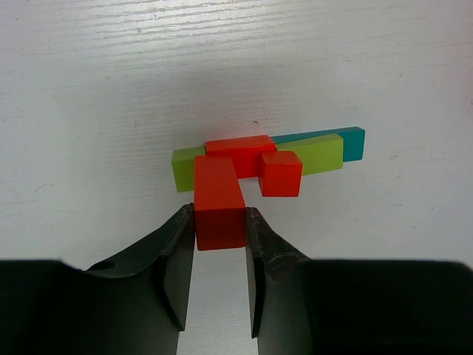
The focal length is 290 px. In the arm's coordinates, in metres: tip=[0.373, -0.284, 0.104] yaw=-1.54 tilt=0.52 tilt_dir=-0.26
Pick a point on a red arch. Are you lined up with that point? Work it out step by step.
Red arch: at (238, 148)
Spot straight below the gripper: (220, 212)
Gap right in the picture: about 0.021 m
Gap up in the picture: about 0.014 m
Picture right, in the arm's axes = (cos(yaw), sin(yaw)) = (cos(-1.54), sin(-1.54)) = (0.031, -1.000)
Picture up, in the arm's axes = (-sin(yaw), cos(yaw)) = (1.000, 0.031)
Move = gap right * picture right + gap up * picture up = 0.021 * (0.031, -1.000) + 0.014 * (1.000, 0.031) = (0.015, -0.021) m
Target = tip + move = (0.373, -0.284) + (0.015, -0.021) = (0.388, -0.305) m
Length of the move = sqrt(0.015^2 + (-0.021)^2) = 0.026 m
Lined up (within 0.02 m)? 0.026 >= 0.02, so no
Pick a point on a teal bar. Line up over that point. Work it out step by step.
Teal bar: at (356, 140)
Spot straight below the gripper: (220, 212)
Gap right in the picture: about 0.117 m
Gap up in the picture: about 0.013 m
Picture right, in the arm's axes = (cos(yaw), sin(yaw)) = (cos(-1.54), sin(-1.54)) = (0.031, -1.000)
Picture up, in the arm's axes = (-sin(yaw), cos(yaw)) = (1.000, 0.031)
Move = gap right * picture right + gap up * picture up = 0.117 * (0.031, -1.000) + 0.013 * (1.000, 0.031) = (0.017, -0.117) m
Target = tip + move = (0.373, -0.284) + (0.017, -0.117) = (0.390, -0.401) m
Length of the move = sqrt(0.017^2 + (-0.117)^2) = 0.118 m
Lined up before moving (within 0.02 m)? 0.118 >= 0.02, so no
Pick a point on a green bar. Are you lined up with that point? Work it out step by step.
Green bar: at (322, 153)
Spot straight below the gripper: (220, 212)
Gap right in the picture: about 0.084 m
Gap up in the picture: about 0.008 m
Picture right, in the arm's axes = (cos(yaw), sin(yaw)) = (cos(-1.54), sin(-1.54)) = (0.031, -1.000)
Picture up, in the arm's axes = (-sin(yaw), cos(yaw)) = (1.000, 0.031)
Move = gap right * picture right + gap up * picture up = 0.084 * (0.031, -1.000) + 0.008 * (1.000, 0.031) = (0.011, -0.084) m
Target = tip + move = (0.373, -0.284) + (0.011, -0.084) = (0.384, -0.368) m
Length of the move = sqrt(0.011^2 + (-0.084)^2) = 0.085 m
Lined up (within 0.02 m)? 0.085 >= 0.02, so no
